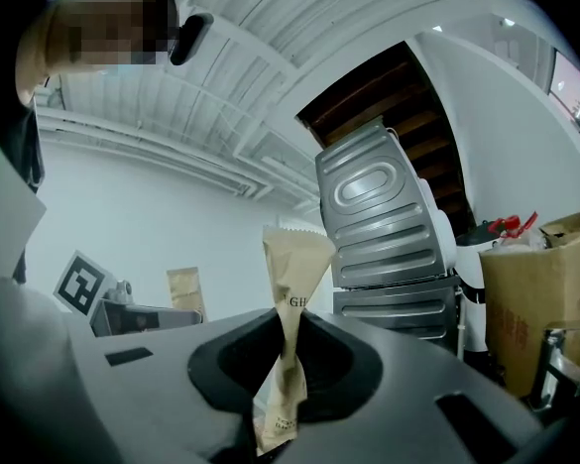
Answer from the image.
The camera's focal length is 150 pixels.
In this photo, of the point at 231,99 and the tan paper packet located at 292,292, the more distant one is the point at 231,99.
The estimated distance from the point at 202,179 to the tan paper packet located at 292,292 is 2.3 m.
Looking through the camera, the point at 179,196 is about 1.6 m away.
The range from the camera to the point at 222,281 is 1.7 m.
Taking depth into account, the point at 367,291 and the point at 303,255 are 0.6 m apart.
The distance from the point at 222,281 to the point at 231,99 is 2.0 m.
